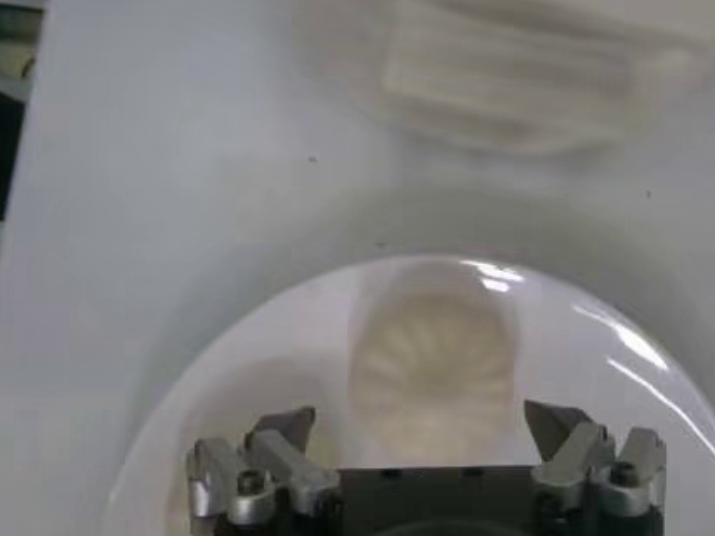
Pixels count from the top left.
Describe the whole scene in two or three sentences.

A robot gripper reaches in from the bottom edge, over a shiny round plate holding a pale, round item with pleat-like ridges, with part of another pale item beside it near the left finger. The plate sits on a pale, flat surface with a few dark specks. Near the top right is a blurry, pale object that is hard to identify.

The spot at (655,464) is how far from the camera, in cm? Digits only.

15.0

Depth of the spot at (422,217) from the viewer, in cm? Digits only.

31.5

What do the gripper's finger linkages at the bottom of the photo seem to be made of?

They seem to be made mostly of grey metal.

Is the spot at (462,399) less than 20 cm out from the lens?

No

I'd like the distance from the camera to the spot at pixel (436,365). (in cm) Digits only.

28.5

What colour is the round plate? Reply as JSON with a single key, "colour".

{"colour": "white"}

